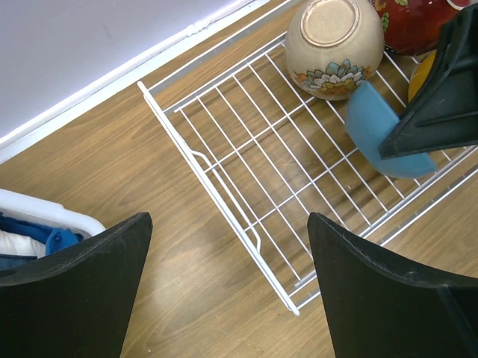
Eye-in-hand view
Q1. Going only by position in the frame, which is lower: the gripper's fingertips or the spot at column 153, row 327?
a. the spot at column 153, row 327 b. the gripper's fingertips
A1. a.

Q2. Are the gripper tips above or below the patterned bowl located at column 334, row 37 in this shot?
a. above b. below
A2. b.

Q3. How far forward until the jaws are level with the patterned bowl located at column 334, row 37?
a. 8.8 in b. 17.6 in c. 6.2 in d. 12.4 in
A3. a.

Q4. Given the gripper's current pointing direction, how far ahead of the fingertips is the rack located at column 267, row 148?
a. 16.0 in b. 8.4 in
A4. b.

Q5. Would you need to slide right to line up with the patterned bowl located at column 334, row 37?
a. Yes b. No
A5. a.

